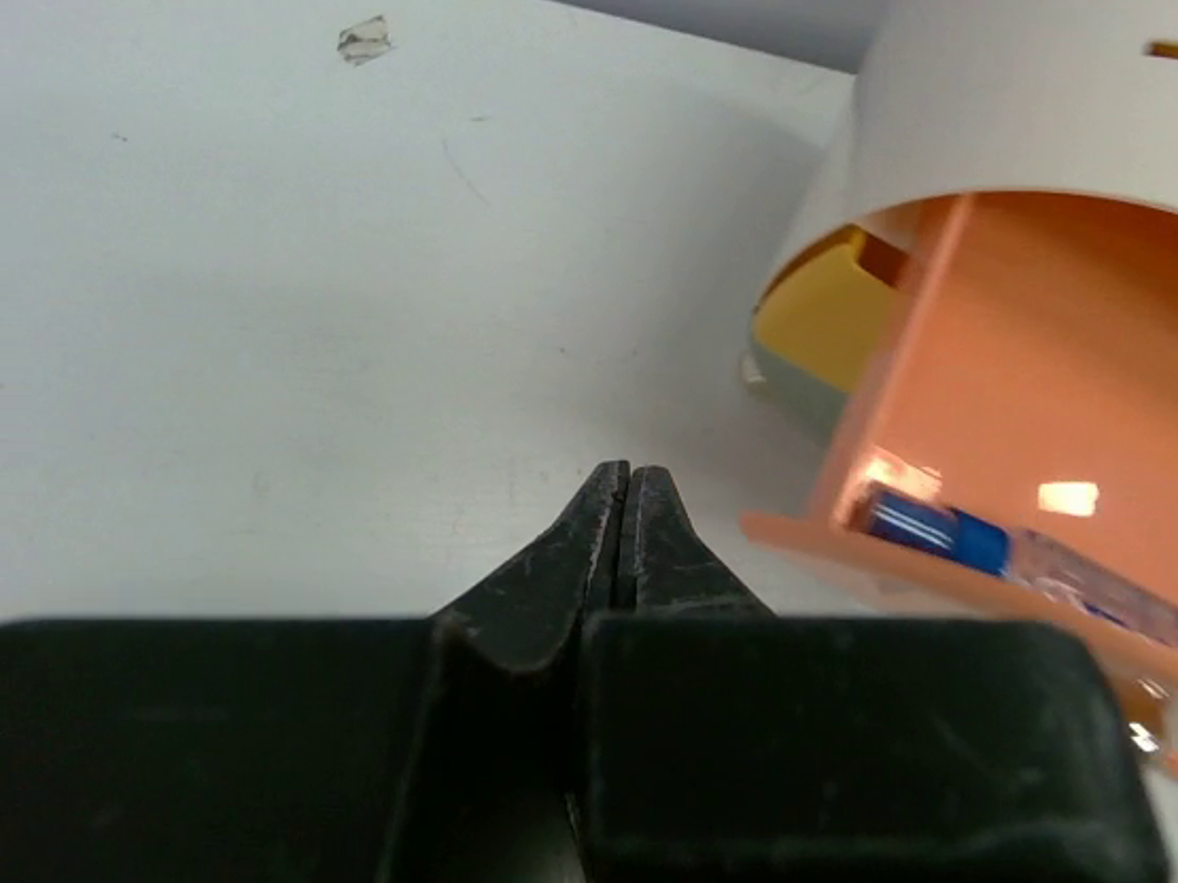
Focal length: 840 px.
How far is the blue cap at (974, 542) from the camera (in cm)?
24.0
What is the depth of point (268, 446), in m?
0.36
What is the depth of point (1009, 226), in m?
0.27
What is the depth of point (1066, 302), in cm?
27.3
